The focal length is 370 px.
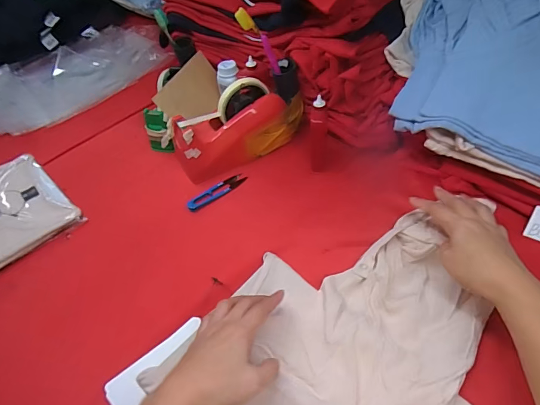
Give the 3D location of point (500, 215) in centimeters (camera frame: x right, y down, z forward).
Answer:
(31.4, 1.8, 50.7)

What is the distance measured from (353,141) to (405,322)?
0.305 metres

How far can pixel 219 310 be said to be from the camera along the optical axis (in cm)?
39.3

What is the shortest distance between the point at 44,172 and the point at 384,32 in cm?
59.1

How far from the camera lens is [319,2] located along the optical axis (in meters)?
0.498

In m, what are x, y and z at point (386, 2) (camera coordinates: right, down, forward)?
(0.172, -0.294, 0.550)

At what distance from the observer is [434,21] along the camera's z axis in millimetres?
548

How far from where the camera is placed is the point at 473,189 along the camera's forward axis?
523mm

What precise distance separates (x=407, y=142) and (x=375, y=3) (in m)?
0.206

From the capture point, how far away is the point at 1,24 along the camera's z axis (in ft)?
2.924

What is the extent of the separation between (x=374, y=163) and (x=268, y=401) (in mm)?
375

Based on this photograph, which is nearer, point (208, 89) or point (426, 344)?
point (426, 344)

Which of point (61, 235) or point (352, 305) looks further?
point (61, 235)

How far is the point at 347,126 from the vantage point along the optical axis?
23.88 inches

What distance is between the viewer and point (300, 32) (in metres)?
0.608

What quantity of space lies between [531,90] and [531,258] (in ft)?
0.689

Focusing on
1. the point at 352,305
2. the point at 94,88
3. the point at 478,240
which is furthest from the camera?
the point at 94,88

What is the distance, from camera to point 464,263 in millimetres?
362

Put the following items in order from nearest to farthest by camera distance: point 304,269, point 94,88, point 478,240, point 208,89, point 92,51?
point 478,240 < point 304,269 < point 208,89 < point 94,88 < point 92,51

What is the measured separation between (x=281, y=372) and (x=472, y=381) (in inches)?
7.56

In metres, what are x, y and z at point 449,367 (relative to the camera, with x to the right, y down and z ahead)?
(0.180, 0.165, 0.373)

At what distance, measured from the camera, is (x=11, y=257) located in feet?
1.721
